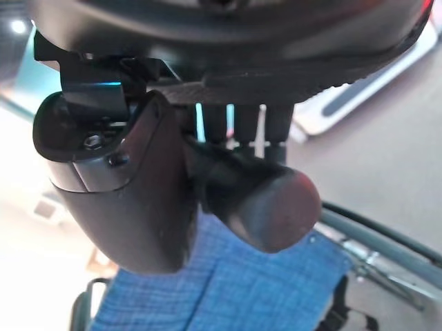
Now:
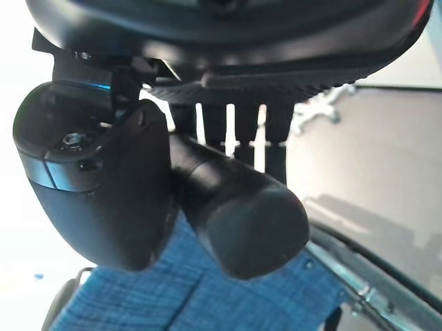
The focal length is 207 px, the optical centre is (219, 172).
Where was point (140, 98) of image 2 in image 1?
moved
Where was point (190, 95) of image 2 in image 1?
on the gripper
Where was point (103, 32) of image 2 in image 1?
on the gripper
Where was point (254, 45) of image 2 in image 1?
on the gripper
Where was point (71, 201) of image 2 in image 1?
on the gripper
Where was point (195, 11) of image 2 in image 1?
on the gripper
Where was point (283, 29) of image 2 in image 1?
on the gripper
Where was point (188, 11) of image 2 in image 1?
on the gripper
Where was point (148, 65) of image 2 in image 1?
on the gripper
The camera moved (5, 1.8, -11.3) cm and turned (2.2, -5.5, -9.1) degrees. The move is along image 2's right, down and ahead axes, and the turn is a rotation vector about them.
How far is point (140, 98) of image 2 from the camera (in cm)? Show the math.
In image 1: it moved, so can't triangulate
Estimated depth ≈ 6.6 cm
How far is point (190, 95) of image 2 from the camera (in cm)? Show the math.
In image 1: it moves with the camera, so can't triangulate
Estimated depth ≈ 8.1 cm
